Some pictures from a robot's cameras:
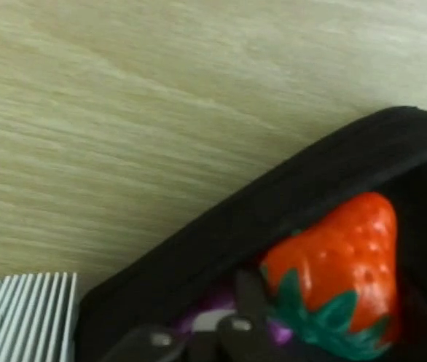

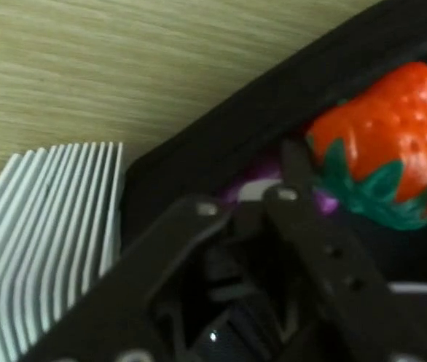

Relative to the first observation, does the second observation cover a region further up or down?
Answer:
down
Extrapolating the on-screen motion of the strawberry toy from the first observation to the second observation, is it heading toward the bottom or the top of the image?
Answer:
the top
